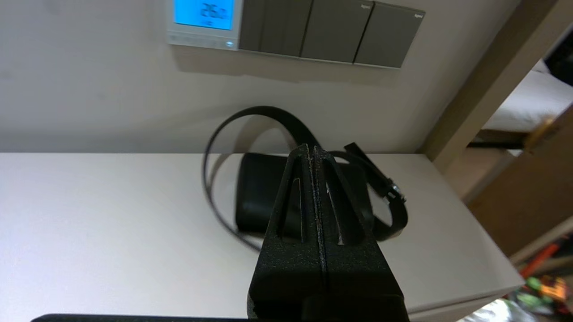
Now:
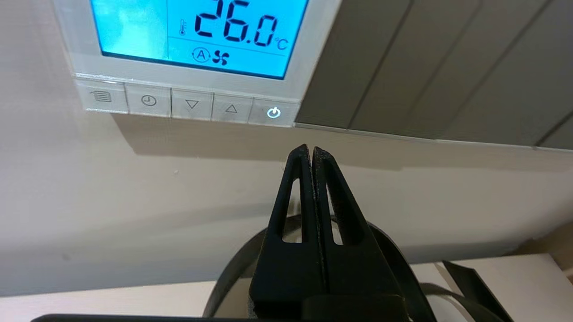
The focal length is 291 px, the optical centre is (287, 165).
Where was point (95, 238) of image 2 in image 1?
[156, 126]
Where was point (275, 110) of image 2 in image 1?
[229, 42]
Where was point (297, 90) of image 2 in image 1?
[236, 34]
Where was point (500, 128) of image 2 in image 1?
[328, 51]
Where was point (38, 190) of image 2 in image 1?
[138, 91]
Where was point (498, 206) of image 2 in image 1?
[372, 113]
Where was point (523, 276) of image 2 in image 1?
[403, 162]
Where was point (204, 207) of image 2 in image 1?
[207, 105]
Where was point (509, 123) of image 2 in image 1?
[331, 49]
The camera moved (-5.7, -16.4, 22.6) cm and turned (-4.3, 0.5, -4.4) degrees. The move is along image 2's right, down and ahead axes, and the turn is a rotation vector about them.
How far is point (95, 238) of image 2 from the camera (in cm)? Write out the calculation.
In image 1: (156, 126)
Lens distortion: small
With the camera's turn undone = (156, 126) rotated by (4.3, -0.5, 4.4) degrees = (155, 93)
Disparity in y = 93 - 238 = -145 px
Pixels from centre = 93 - 165 = -72 px
Depth = (focal length × move down - pixels from centre × move ahead) / disparity = (291 × (-16.4) - (-72) × 22.6) / (-145) = (-4772.4 - (-1627.2)) / (-145) = -3145.2 / (-145) = 21.7 cm
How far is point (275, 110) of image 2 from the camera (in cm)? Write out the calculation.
In image 1: (229, 42)
Lens distortion: small
With the camera's turn undone = (229, 42) rotated by (4.3, -0.5, 4.4) degrees = (235, 11)
Disparity in y = 11 - 110 = -99 px
Pixels from centre = 11 - 165 = -154 px
Depth = (focal length × move down - pixels from centre × move ahead) / disparity = (291 × (-16.4) - (-154) × 22.6) / (-99) = (-4772.4 - (-3480.4)) / (-99) = -1292 / (-99) = 13.1 cm
